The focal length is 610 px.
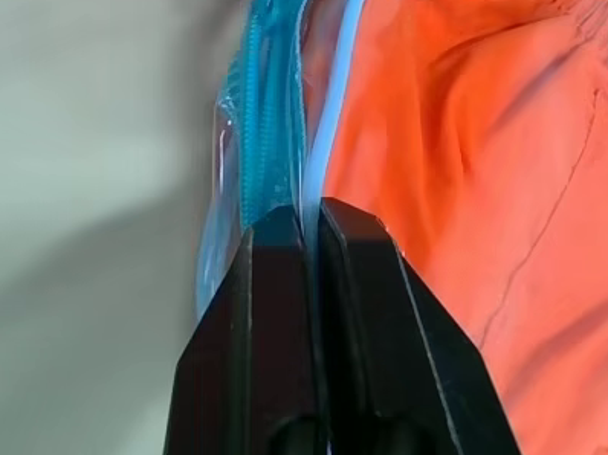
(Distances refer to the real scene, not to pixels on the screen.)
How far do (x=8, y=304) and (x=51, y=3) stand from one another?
0.207 feet

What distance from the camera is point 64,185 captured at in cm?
11.5

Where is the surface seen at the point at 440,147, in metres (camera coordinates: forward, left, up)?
(0.144, -0.032, 0.019)

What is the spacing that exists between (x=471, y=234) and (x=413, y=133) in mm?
31

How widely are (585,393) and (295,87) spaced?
13.6cm

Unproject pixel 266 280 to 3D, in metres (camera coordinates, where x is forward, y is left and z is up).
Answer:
(0.071, 0.004, -0.006)

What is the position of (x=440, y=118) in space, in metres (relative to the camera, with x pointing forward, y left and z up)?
(0.145, -0.033, 0.027)

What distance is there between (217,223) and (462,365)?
7.1 centimetres

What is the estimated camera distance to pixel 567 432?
0.573ft

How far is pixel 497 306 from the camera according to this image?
0.160 meters

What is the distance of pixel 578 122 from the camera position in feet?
0.601

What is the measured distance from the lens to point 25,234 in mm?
109

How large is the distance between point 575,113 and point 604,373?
0.256 ft

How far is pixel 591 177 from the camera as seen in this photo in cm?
18.6

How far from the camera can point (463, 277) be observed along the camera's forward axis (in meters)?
0.149

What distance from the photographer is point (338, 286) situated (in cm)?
7.3

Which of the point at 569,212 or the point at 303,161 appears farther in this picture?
the point at 569,212

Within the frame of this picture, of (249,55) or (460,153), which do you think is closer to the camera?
(249,55)

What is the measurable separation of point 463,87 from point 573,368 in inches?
3.49

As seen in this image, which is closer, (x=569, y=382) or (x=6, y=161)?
(x=6, y=161)

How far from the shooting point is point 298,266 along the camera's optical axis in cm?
7.4
